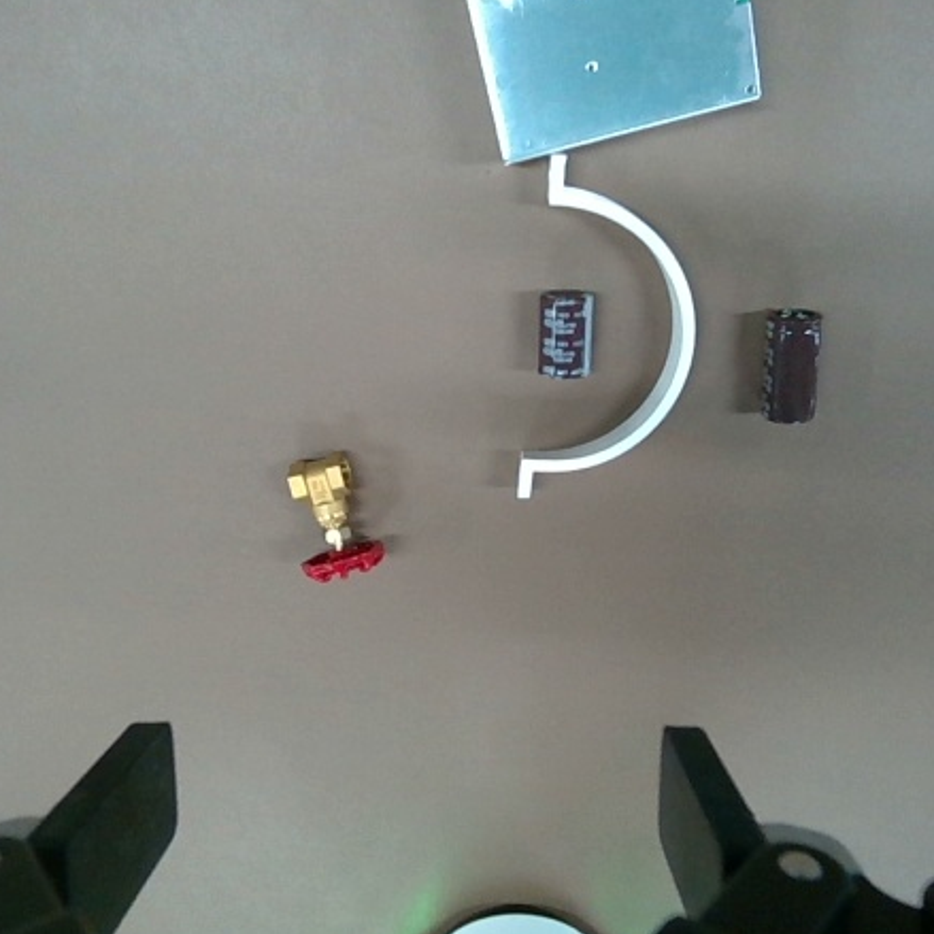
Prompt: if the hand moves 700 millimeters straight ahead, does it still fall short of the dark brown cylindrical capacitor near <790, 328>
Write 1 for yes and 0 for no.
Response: 0

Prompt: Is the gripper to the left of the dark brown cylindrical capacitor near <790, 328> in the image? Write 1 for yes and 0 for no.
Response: 1

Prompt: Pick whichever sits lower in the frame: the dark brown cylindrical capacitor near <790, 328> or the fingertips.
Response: the fingertips

